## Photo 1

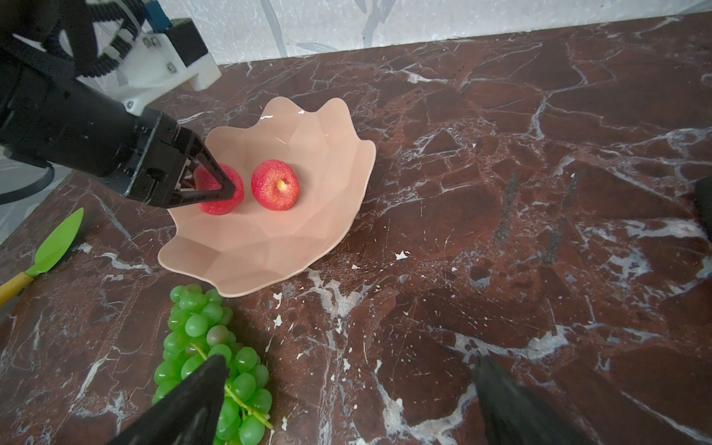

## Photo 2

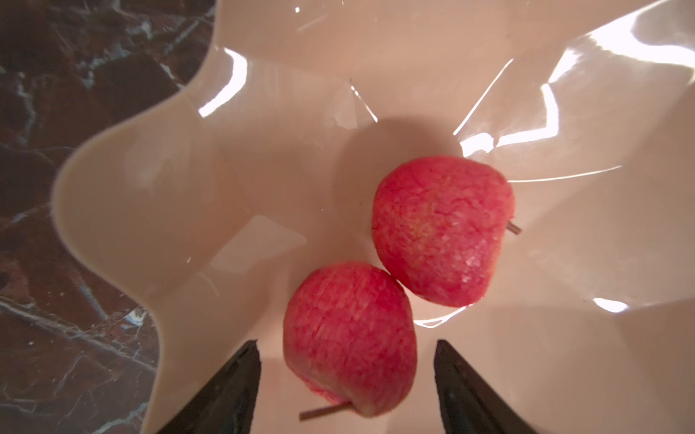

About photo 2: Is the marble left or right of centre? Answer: left
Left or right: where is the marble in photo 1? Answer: right
